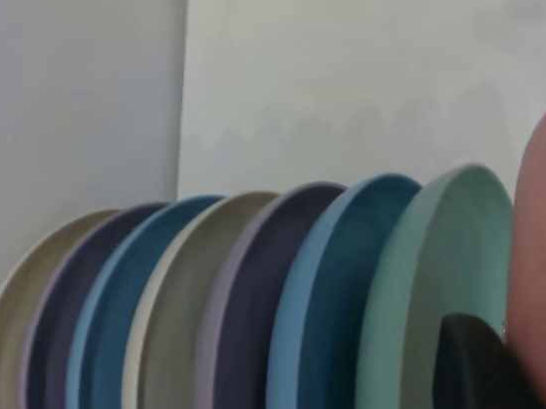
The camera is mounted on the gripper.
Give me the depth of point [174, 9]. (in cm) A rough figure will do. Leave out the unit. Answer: 52
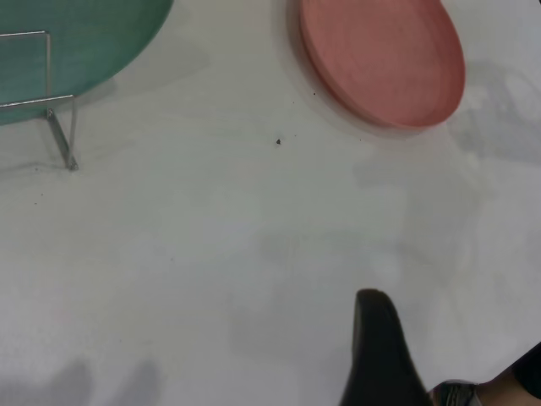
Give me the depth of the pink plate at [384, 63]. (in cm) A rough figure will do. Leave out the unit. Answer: 51
